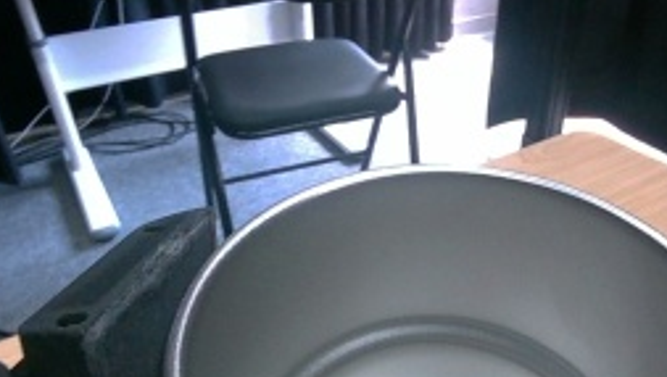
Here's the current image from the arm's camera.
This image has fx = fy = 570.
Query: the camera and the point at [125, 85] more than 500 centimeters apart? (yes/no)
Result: no
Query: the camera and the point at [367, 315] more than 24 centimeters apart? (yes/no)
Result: no
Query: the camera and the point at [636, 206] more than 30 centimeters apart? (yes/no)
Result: yes
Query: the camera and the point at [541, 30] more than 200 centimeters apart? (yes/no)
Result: no
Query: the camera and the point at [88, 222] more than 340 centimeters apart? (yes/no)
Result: no
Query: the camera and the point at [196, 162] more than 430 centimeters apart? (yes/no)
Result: no
